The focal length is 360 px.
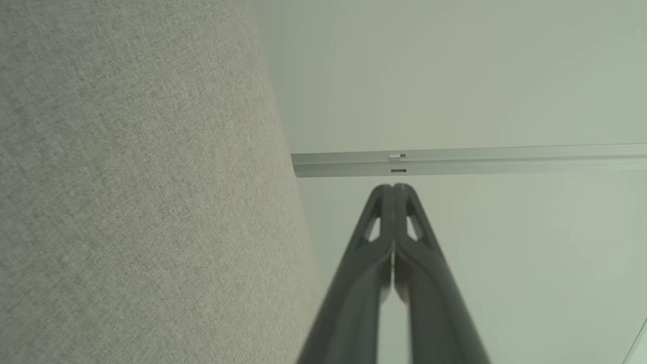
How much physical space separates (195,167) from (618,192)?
2.725 feet

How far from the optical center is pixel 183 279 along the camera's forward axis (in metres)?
0.228

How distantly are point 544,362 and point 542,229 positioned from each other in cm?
53.3

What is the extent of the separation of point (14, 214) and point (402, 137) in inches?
26.21

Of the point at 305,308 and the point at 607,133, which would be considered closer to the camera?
the point at 305,308

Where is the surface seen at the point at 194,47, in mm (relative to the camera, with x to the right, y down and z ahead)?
(-82, -87, 244)

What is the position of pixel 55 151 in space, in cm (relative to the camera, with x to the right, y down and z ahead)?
(-10.6, -1.2, 15.7)

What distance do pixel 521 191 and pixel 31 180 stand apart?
79.6 centimetres

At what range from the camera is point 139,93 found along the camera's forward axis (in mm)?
197

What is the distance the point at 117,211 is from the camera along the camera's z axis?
0.185m

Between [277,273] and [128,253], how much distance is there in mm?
193

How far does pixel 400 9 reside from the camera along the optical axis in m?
0.610

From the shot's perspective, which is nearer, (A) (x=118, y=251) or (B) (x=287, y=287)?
(A) (x=118, y=251)

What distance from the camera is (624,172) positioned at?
2.117 feet

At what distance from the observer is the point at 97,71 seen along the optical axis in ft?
0.571

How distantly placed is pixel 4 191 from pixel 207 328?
149mm

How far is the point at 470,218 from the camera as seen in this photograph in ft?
2.629

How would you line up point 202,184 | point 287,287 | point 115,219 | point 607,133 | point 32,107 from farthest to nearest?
point 607,133, point 287,287, point 202,184, point 115,219, point 32,107

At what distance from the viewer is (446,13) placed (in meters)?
0.592

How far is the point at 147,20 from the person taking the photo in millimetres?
203

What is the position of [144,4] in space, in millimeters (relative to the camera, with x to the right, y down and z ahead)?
(-95, -95, 202)

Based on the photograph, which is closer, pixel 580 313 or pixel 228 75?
pixel 228 75

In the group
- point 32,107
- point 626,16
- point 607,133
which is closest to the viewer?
point 32,107
